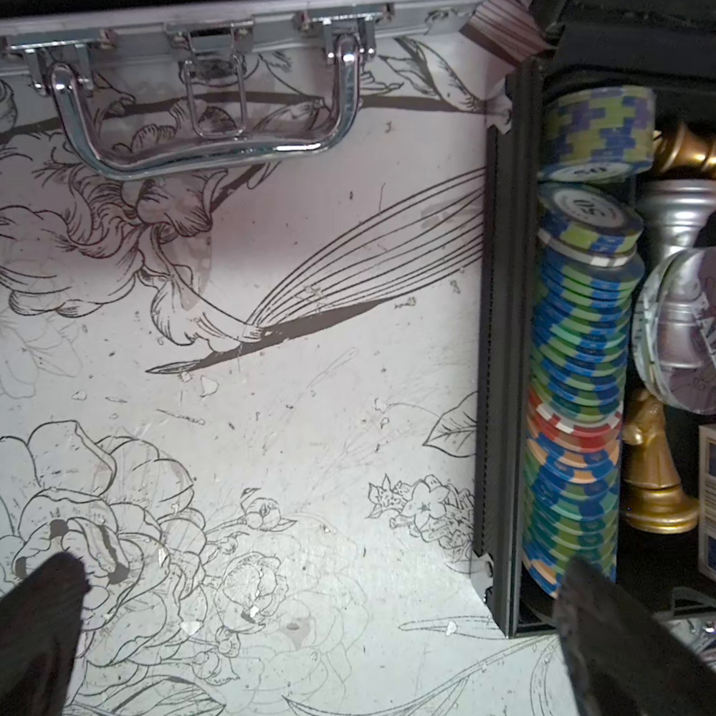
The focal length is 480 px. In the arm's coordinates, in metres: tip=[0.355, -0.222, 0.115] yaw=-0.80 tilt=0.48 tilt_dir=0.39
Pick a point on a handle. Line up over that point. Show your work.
Handle: at (251, 147)
Spot straight below the gripper: (272, 436)
Gap right in the image ~ -0.009 m
Gap up in the image ~ 0.105 m
Image right, in the arm's axes = (cos(yaw), sin(yaw)) = (cos(-0.80), sin(-0.80)) = (0.697, -0.717)
Image up, in the arm's axes = (-sin(yaw), cos(yaw)) = (0.717, 0.697)
Move = gap right * image right + gap up * image up = -0.009 * (0.697, -0.717) + 0.105 * (0.717, 0.697) = (0.069, 0.080) m
Goal = tip + move = (0.355, -0.222) + (0.069, 0.080) = (0.424, -0.142) m
Length of the move = sqrt(0.069**2 + 0.080**2) = 0.106 m
Lined up before the move (within 0.02 m)? 0.106 >= 0.02, so no
